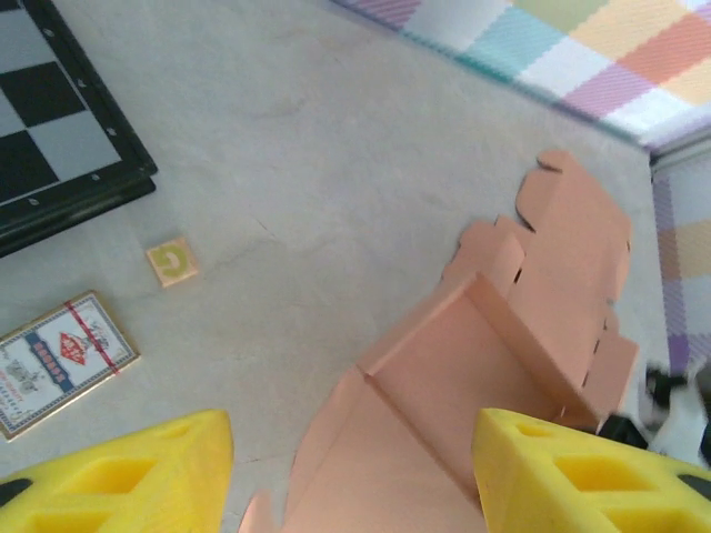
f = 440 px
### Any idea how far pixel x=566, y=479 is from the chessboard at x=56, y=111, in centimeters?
I get 35.5 centimeters.

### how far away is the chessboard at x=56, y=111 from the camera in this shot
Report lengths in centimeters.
29.4 centimeters or so.

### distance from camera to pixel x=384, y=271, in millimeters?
Its depth is about 431 millimeters.

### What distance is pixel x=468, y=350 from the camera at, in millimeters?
425 millimeters, roughly.

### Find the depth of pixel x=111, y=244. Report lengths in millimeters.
330 millimeters, roughly.

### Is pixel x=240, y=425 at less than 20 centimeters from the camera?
No.

